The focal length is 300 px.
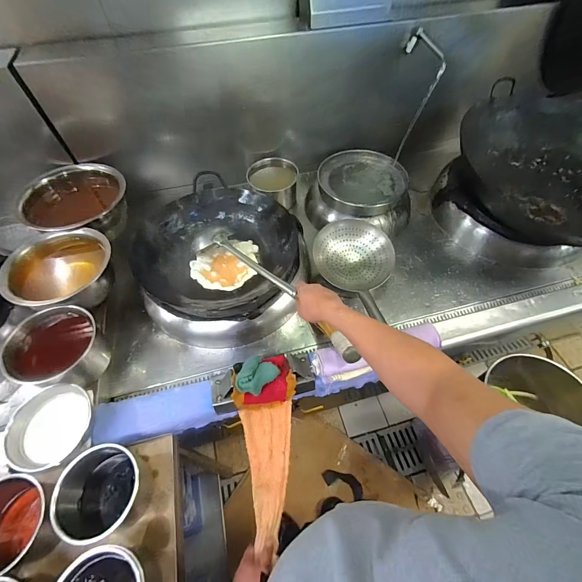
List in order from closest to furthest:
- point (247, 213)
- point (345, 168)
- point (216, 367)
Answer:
point (216, 367) → point (247, 213) → point (345, 168)

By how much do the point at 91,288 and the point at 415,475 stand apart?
1.40m

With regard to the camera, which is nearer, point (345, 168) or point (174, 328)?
point (174, 328)

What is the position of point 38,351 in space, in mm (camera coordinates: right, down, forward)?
(-604, 145, 720)

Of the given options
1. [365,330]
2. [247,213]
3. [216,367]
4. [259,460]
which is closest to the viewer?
[365,330]

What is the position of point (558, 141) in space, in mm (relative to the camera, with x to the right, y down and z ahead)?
(1012, -564, 1141)

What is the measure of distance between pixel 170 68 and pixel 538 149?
1401mm

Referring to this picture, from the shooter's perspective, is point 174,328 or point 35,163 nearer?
point 174,328

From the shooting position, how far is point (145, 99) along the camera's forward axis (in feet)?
3.48

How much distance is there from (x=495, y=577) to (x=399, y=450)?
1356mm

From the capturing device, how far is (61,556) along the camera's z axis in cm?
61.2

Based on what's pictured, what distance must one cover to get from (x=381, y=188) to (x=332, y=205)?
179mm

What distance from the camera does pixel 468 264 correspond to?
3.420 feet

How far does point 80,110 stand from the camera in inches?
38.11

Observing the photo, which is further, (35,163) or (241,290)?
(35,163)

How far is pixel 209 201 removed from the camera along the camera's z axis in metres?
0.95

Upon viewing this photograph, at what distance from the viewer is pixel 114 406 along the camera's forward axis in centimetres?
73.4

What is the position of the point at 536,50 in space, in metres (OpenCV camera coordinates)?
(0.928, -0.909, 1.140)

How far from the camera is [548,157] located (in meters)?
1.14

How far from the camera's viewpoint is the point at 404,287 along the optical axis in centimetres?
98.8

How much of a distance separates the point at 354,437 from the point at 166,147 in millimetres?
1490

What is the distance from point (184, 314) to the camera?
828 millimetres

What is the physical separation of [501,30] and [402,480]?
1.81 metres
